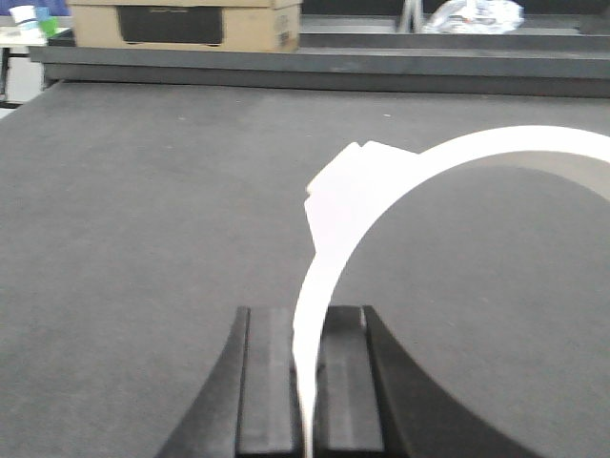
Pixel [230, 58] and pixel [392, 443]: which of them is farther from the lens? Pixel [230, 58]
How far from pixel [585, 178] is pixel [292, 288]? 44.8 cm
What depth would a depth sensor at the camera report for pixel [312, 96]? 105.6 cm
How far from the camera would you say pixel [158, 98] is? 107.6 cm
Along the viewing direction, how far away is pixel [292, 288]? 56.1 cm
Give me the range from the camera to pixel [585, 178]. 13.4 cm
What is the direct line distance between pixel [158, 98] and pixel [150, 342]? 72.0 cm
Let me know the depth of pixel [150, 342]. 50.0 cm
